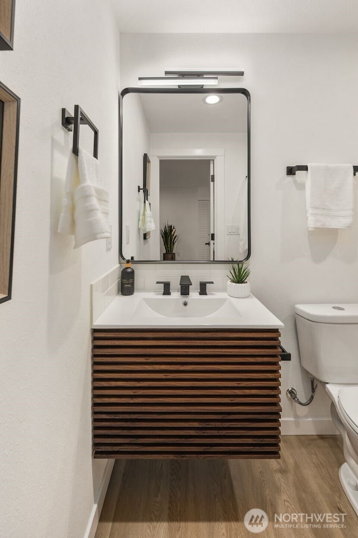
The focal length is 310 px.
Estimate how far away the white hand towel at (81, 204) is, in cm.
84.8
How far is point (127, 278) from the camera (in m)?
1.731
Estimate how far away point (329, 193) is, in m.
1.733
